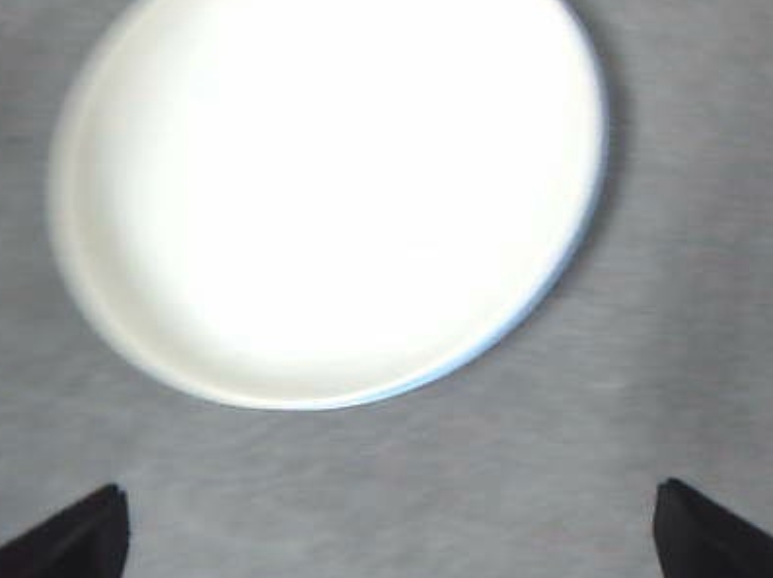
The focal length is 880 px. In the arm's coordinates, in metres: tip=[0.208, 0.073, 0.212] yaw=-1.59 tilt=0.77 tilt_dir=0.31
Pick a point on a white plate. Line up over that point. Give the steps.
White plate: pixel (328, 158)
Where the gripper would land: (558, 574)
Error right in the image ≈ -0.083 m
Error up in the image ≈ 0.161 m
Image right, in the arm's axes = (cos(yaw), sin(yaw)) = (cos(-1.59), sin(-1.59)) = (-0.019, -1.000)
Image up, in the arm's axes = (-sin(yaw), cos(yaw)) = (1.000, -0.019)
Move = error right × image right + error up × image up = -0.083 × (-0.019, -1.000) + 0.161 × (1.000, -0.019) = (0.163, 0.080) m
Target = tip + move = (0.208, 0.073) + (0.163, 0.080) = (0.371, 0.153) m
Distance to move = √(0.163² + 0.080²) = 0.182 m
Lined up already (within 0.02 m)? 0.182 ≥ 0.02, so no
